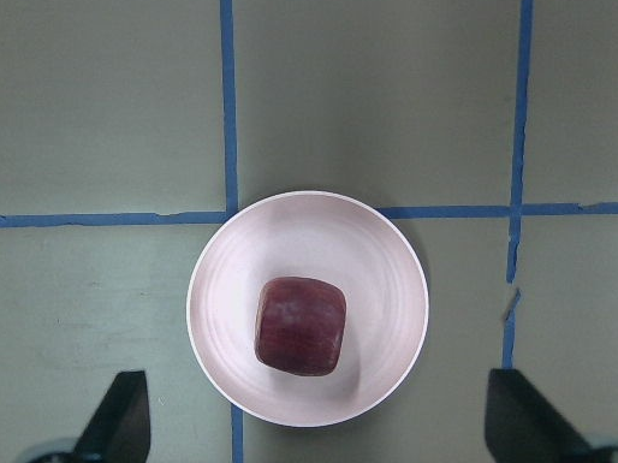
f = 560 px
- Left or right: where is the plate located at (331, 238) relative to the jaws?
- right
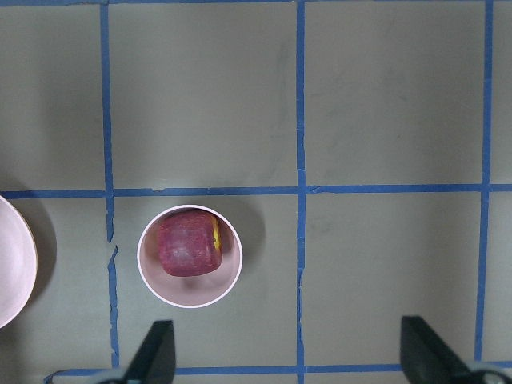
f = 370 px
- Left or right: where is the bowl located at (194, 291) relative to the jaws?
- left
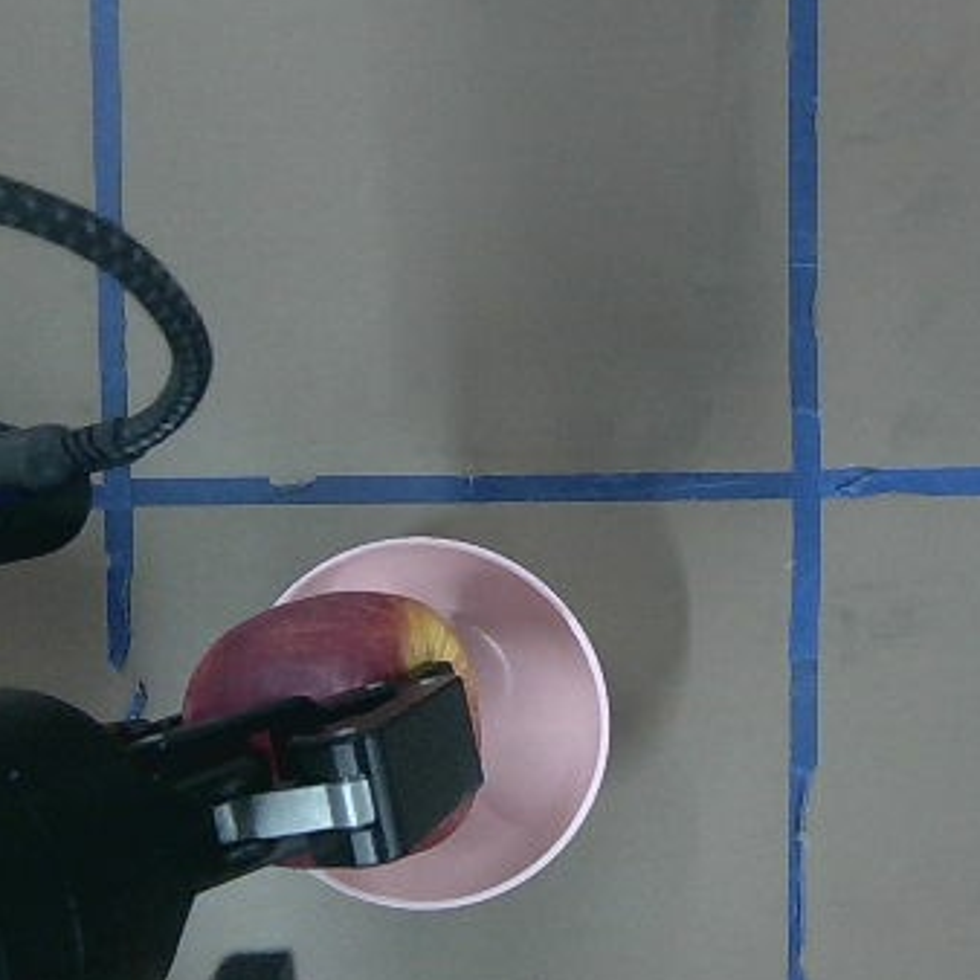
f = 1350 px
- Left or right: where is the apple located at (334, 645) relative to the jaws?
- left
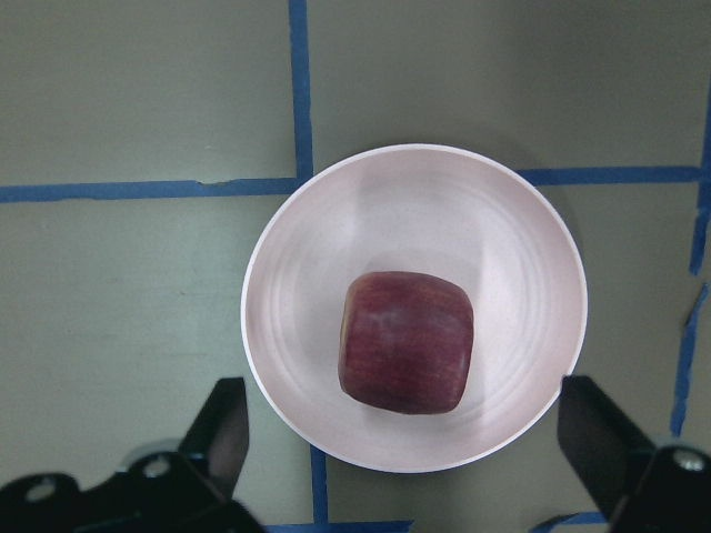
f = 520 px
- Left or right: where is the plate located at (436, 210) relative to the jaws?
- right
